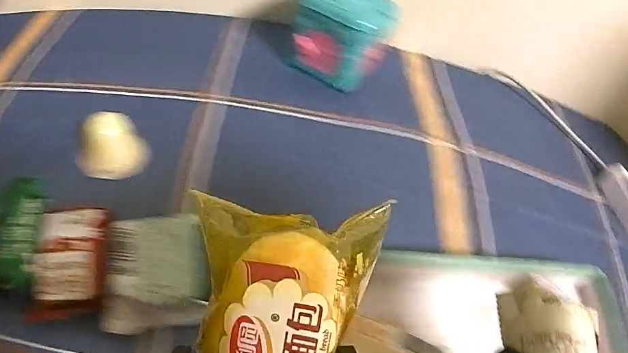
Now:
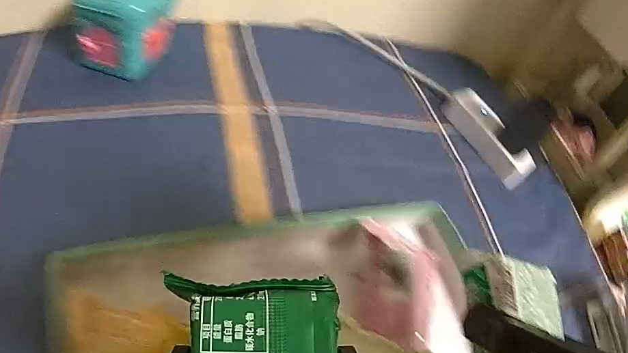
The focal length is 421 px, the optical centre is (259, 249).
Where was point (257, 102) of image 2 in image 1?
[454, 139]
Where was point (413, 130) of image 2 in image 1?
[575, 194]
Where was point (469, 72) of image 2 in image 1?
[618, 146]
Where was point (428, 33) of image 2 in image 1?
[588, 101]
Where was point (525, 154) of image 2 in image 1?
out of view
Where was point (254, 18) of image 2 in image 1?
[443, 55]
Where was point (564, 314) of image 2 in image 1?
out of view
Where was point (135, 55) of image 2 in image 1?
[354, 68]
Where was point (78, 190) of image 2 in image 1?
[298, 186]
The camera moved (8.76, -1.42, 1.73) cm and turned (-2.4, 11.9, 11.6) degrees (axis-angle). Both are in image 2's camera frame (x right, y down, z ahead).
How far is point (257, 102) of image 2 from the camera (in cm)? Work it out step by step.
Same point in image 1: (454, 139)
Lens distortion: too large to triangulate
Depth ≈ 37.5 cm
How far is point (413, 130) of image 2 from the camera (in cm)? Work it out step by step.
Same point in image 1: (575, 194)
Lens distortion: too large to triangulate
Depth ≈ 40.8 cm
